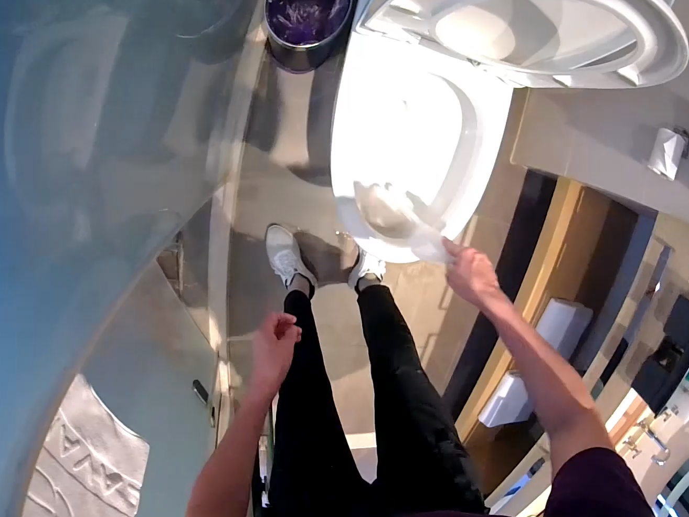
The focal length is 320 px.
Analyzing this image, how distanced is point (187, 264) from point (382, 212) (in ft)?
2.258

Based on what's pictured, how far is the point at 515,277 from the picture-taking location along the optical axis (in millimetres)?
1150

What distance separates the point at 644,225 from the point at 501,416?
1.008m

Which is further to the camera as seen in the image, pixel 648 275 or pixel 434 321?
pixel 434 321

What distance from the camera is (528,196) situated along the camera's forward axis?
1.100 m

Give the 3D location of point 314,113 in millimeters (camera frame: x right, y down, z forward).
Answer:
(-101, -445, 918)

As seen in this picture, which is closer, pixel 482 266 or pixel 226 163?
pixel 482 266

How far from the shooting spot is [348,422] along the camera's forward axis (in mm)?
1359

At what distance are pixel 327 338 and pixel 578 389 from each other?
1053 millimetres

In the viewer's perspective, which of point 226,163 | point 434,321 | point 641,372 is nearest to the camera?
point 641,372

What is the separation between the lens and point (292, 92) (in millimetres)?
847

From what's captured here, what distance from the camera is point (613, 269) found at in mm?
986

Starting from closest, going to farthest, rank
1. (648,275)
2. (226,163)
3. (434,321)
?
1. (648,275)
2. (226,163)
3. (434,321)

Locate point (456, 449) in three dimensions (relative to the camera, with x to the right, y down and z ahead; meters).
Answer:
(0.190, 0.339, 0.473)

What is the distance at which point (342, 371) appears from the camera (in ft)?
4.286

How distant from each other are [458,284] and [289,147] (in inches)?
27.01

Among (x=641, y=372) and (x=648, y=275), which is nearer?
(x=641, y=372)

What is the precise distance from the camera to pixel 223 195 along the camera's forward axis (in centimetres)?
90.9

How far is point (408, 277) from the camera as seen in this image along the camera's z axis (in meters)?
1.157

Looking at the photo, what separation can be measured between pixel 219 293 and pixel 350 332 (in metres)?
0.543

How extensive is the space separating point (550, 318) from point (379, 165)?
79.4 centimetres

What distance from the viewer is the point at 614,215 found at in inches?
35.52

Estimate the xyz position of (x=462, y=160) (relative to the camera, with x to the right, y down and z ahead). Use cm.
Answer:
(26.7, -22.9, 68.4)
